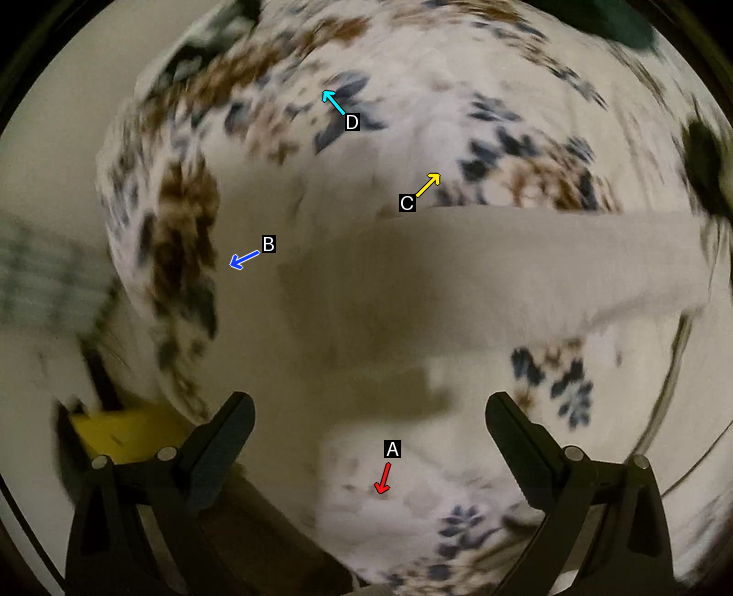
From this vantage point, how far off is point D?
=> Its depth is about 20.6cm.
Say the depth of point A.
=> 17.5cm.
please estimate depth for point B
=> I'd estimate 20.4cm.
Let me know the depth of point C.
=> 17.8cm, roughly.
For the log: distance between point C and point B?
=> ~17.0cm
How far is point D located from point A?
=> The distance is about 34.5cm.
